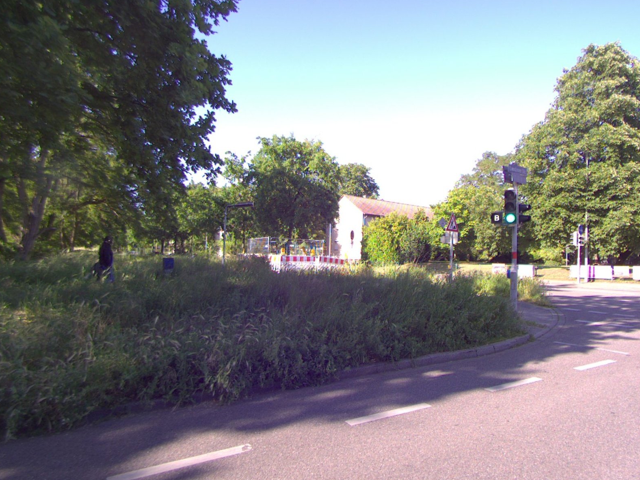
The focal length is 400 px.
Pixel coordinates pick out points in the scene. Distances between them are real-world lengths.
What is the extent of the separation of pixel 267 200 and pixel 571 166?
2296cm

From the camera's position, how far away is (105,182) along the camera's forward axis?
95.4 ft

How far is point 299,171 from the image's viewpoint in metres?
32.2

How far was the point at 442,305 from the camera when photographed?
7.01 meters

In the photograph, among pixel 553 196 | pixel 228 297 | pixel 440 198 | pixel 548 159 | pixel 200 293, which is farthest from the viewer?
pixel 440 198

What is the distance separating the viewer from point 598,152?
1053 inches

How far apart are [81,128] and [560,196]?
95.7 feet

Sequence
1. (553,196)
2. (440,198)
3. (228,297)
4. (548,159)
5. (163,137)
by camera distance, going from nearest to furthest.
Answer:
(163,137) < (228,297) < (553,196) < (548,159) < (440,198)

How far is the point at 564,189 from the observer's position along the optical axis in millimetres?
28843

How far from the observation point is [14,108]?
498 cm

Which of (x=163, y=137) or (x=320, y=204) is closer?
(x=163, y=137)

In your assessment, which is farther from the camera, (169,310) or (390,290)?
(390,290)

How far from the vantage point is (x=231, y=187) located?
138ft

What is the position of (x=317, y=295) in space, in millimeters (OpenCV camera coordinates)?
(-47, 1017, 7701)

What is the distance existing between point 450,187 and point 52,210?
120 feet

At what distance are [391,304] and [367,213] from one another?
51.9m

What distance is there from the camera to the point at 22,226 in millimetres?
25663

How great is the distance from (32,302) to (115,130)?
2.83 metres

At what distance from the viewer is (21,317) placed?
5.43 metres

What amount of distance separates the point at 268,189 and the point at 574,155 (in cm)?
2480

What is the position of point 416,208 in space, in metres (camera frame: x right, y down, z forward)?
(14.34, -4.54, 59.11)

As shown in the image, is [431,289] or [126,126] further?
[431,289]

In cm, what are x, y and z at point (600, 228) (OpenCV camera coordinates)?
(1886, -72, 2645)
